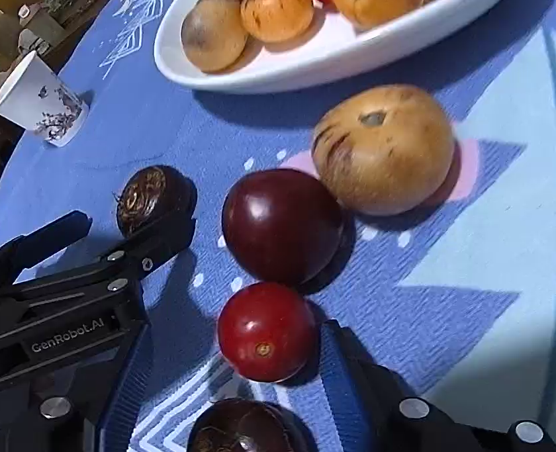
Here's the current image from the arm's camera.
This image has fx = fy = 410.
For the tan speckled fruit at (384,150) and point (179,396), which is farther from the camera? point (179,396)
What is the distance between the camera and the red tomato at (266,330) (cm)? 11.2
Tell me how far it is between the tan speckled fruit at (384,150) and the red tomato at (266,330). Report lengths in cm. 6.1
